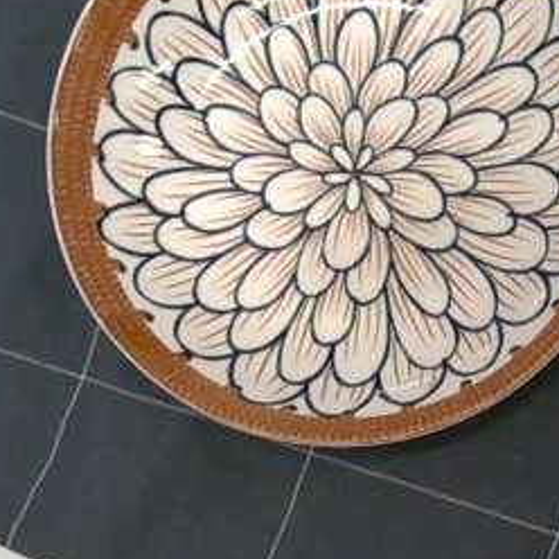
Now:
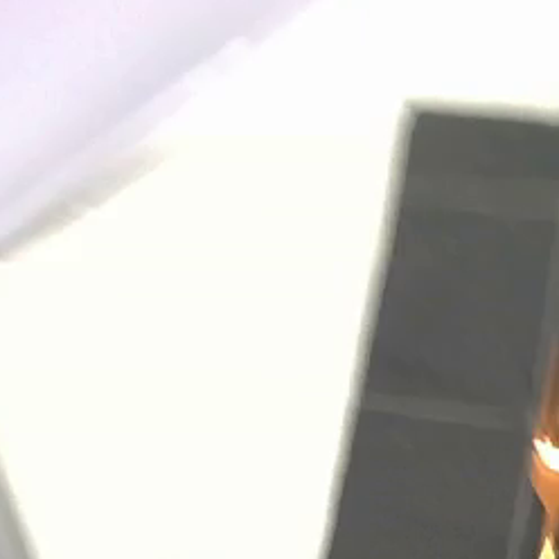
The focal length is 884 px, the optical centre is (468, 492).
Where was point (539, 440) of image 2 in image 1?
out of view
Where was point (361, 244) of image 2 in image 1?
out of view
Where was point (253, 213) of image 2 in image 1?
out of view
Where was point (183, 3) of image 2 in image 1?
out of view
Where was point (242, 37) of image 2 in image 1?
out of view
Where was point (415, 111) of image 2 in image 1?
out of view
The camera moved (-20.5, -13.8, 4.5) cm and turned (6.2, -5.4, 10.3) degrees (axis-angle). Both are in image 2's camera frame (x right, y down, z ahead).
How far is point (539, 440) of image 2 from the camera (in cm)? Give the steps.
Match in image 1: out of view, so can't triangulate
Estimated depth ≈ 33.2 cm
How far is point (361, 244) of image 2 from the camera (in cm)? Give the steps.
Match in image 1: out of view, so can't triangulate
Estimated depth ≈ 35.2 cm
